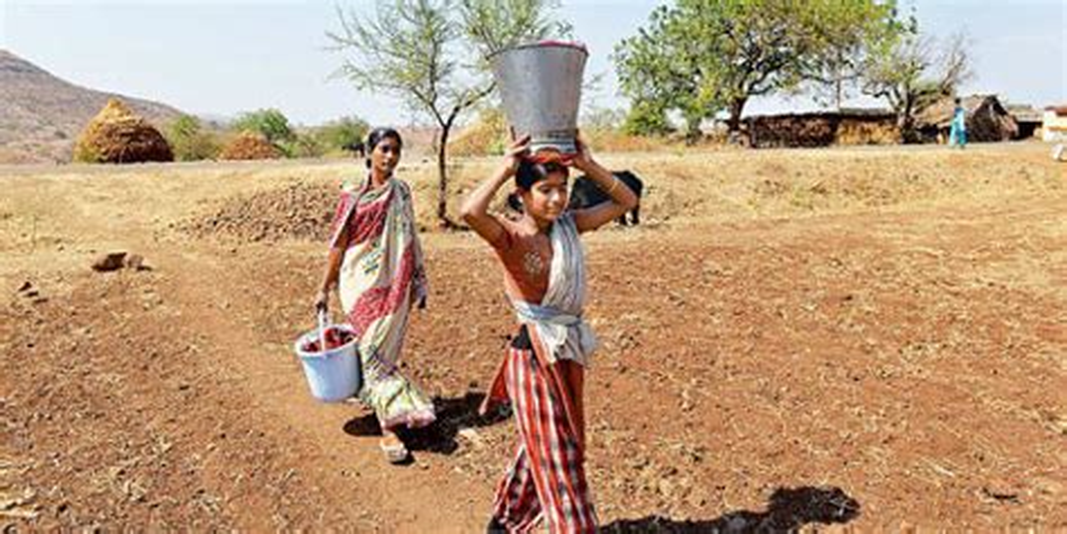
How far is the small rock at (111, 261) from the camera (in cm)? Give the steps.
Edge pixels: (90, 265), (123, 260)
True size: about 33.6 cm
Size in pixels = sqrt((123 - 90)^2 + (265 - 260)^2) = 33 px
Focal length: about 840 px
Depth = focal length * true size / size in pixels = 840 * 33.6 / 33 = 855.3 cm
